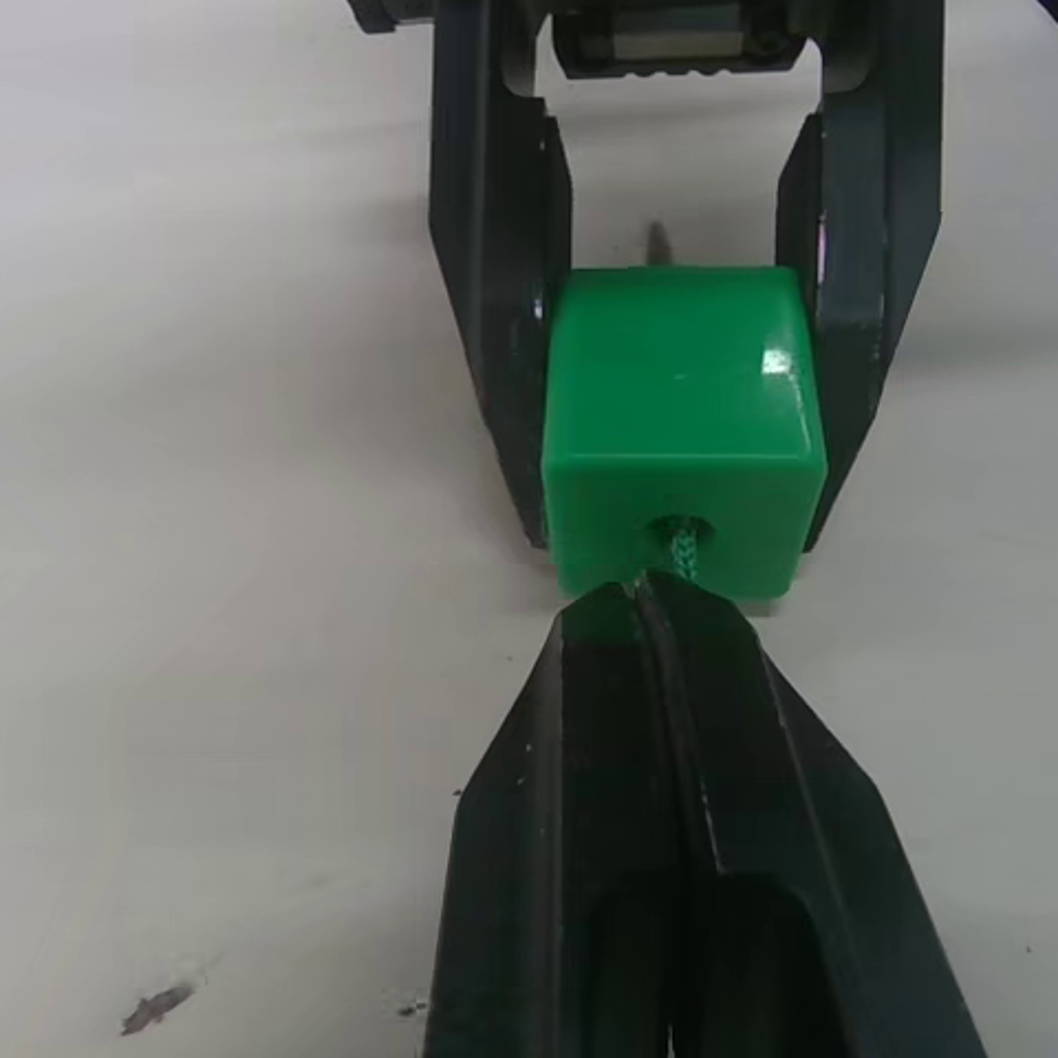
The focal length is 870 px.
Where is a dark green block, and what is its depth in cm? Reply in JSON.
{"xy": [684, 433], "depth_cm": 9.2}
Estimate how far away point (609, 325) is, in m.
0.10
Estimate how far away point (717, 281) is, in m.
0.10
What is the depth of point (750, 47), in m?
0.11
